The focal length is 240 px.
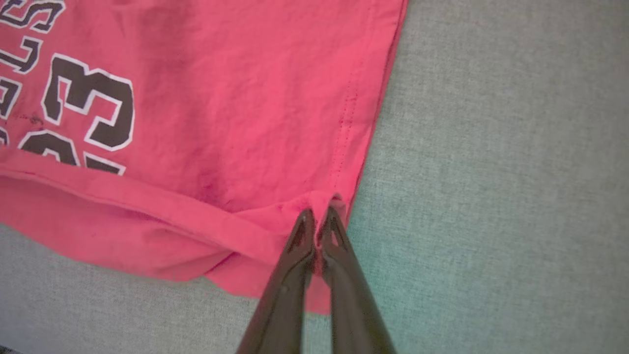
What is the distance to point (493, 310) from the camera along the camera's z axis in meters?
0.141

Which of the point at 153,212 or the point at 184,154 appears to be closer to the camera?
the point at 153,212

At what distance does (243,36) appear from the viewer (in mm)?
147

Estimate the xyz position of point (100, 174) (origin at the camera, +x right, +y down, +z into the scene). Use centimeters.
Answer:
(-11.8, -1.2, 13.1)

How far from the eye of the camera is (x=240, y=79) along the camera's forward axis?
0.484 feet

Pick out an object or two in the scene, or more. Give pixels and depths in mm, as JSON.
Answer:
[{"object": "garment", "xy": [236, 98], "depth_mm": 147}]

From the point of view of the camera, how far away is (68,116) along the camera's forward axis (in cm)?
15.2

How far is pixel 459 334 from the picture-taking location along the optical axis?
0.143 metres

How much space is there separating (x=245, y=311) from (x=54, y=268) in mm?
144

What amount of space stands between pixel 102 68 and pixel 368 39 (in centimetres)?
16.9

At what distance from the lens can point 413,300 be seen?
0.472 feet

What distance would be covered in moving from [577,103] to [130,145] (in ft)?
0.897

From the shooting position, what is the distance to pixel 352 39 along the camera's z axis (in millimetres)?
145

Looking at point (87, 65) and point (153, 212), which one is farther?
point (87, 65)

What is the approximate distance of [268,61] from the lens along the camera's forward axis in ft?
0.481

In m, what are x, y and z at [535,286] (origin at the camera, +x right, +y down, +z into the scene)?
(0.130, 0.053, 0.139)

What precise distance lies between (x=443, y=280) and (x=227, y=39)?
19.6 centimetres
